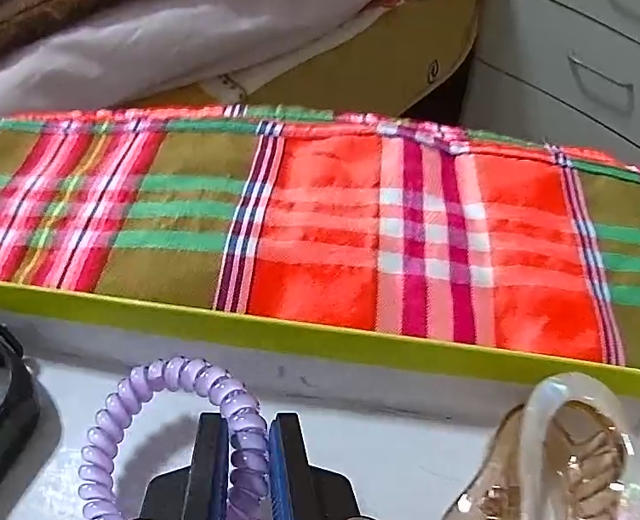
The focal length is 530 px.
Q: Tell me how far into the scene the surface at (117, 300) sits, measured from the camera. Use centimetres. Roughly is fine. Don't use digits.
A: Thirteen centimetres
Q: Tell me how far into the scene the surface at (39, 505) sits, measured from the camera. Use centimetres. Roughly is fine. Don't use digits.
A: Twelve centimetres
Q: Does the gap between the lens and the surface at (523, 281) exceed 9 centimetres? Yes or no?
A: Yes
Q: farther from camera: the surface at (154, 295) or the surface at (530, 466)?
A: The surface at (154, 295)
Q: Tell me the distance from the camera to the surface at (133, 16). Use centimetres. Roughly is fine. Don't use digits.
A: Thirty-seven centimetres
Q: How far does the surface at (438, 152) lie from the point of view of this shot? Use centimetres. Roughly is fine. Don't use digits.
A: Twenty-two centimetres
